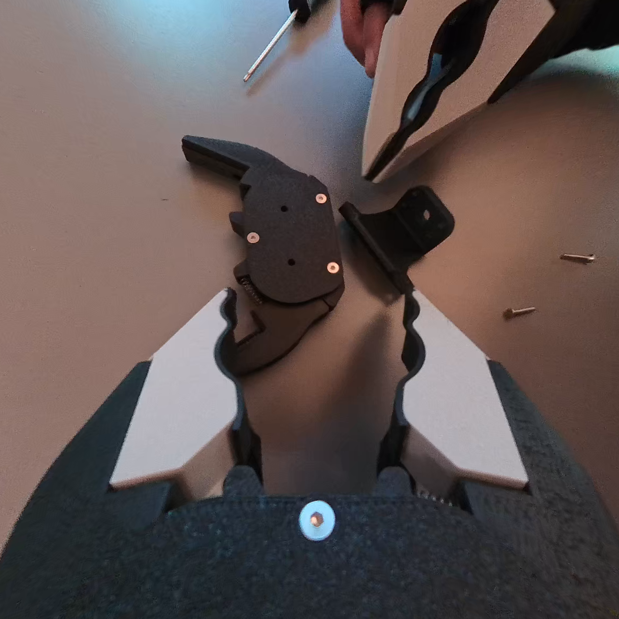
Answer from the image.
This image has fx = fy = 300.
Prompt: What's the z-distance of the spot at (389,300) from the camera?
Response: About 166 mm.

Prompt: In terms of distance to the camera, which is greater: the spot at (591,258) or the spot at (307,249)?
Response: The spot at (591,258) is the farther one.

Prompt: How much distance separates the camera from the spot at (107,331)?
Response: I'd say 150 mm.

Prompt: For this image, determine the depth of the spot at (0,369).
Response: Estimated at 141 mm.

